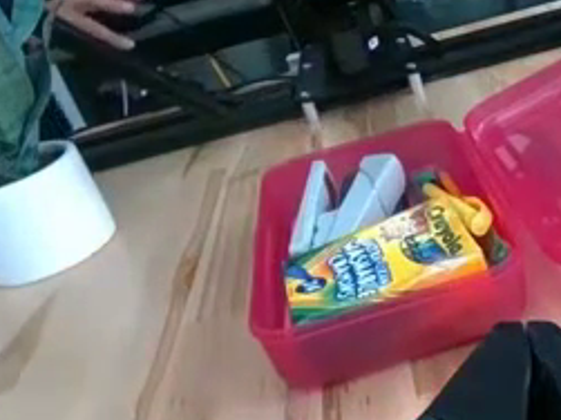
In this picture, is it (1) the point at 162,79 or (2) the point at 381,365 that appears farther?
(1) the point at 162,79

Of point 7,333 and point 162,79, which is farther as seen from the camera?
point 162,79

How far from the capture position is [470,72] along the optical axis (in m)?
0.706

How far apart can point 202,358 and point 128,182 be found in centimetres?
34.1

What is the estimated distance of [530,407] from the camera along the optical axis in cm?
7.5

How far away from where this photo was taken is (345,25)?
70.4 centimetres

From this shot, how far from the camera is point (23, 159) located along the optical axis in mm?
584

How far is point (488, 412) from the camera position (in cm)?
7.0

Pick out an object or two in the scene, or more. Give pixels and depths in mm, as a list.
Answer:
- crayon box [394,253]: 349 mm

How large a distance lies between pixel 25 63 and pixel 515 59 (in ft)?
1.414

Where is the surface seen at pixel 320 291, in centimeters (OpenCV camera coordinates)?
(2.0, 3.9, 35.1)

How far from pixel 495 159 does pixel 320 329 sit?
13.8 centimetres

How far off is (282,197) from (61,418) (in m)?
0.172

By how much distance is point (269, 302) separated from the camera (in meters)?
0.378

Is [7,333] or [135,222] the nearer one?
[7,333]

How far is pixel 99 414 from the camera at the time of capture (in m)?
0.402

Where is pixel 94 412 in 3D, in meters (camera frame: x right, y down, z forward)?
(-0.092, 0.105, 0.405)

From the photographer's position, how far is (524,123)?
1.275ft
